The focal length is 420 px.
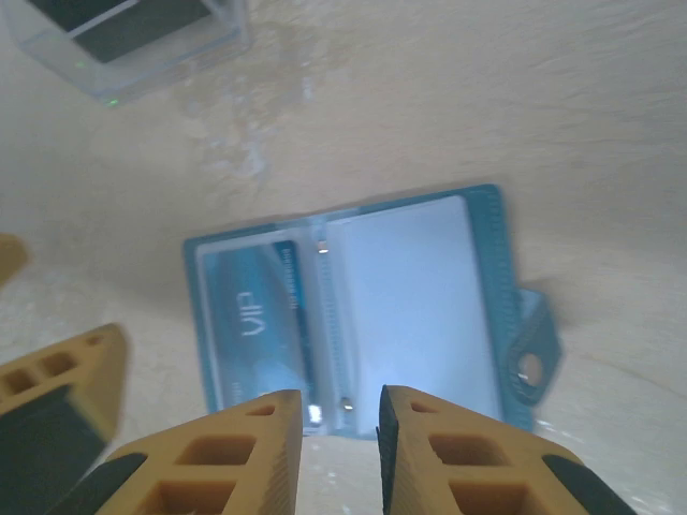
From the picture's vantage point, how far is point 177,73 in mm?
224

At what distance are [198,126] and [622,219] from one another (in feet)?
0.648

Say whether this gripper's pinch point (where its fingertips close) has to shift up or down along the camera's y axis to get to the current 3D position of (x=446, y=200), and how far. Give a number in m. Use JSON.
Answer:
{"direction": "up", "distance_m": 0.056}

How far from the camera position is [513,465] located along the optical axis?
61 mm

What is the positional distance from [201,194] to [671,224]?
20.5cm

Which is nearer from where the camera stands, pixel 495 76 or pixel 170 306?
pixel 495 76

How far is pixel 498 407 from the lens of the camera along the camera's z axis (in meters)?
0.166

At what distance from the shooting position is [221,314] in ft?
0.689

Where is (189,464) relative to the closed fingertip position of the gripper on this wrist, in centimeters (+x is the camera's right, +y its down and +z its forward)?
(-2.5, 0.0, -2.7)

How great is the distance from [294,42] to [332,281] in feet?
0.370

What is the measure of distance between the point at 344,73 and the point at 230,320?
0.419 ft

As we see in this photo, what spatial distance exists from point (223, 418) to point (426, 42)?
0.532ft

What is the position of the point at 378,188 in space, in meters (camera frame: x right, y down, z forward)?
(0.016, -0.029, 0.185)

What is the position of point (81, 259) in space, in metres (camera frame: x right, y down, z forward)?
(-0.164, 0.003, 0.264)

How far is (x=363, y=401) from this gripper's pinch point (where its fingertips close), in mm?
98

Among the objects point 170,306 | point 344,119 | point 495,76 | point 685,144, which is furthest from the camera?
point 170,306

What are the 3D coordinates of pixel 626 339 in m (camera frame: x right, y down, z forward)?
(0.103, 0.031, 0.152)

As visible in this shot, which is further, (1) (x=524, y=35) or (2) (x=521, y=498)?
(1) (x=524, y=35)

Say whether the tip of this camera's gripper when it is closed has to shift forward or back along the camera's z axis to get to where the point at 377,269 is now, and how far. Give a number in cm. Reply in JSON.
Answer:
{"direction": "forward", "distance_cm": 8.6}

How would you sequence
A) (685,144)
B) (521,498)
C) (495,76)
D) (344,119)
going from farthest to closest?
(344,119) → (495,76) → (685,144) → (521,498)

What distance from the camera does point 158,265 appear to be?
0.784ft

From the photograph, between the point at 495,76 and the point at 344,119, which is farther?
the point at 344,119

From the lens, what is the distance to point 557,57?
155mm

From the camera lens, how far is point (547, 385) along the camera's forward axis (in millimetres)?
162

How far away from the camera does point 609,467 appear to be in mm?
156

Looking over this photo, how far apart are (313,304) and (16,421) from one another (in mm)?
111

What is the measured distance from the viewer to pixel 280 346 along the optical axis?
0.199 m
